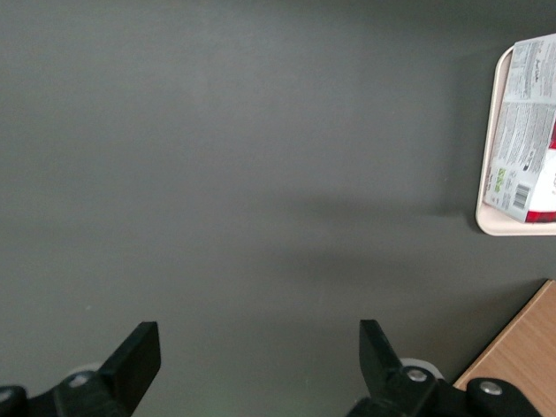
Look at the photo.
Query: Measure the straight-line distance from point (515, 102) to point (288, 76). (Unit: millimeters) Roughly is fine.
Result: 302
Query: Estimate depth: point (440, 353). (Unit: millimeters) Roughly is fine.
Result: 574
Query: I'd like the distance from the camera to point (504, 37). (Unit: millimeters) Roughly is fine.
Result: 449
Query: What depth would a depth sensor at the camera report for point (515, 102)? (Unit: millimeters) Roughly is fine.
Result: 447
